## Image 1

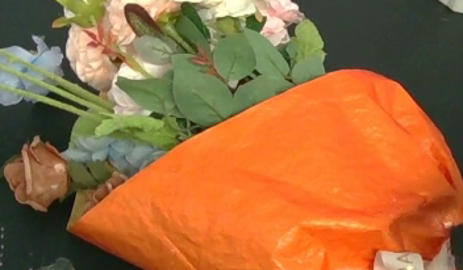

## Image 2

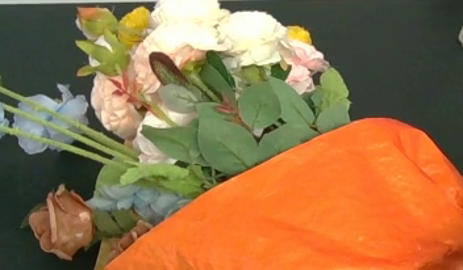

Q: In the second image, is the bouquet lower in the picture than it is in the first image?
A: yes
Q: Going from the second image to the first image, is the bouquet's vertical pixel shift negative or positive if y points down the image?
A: negative
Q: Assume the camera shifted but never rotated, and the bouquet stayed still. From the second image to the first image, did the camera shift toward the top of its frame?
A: no
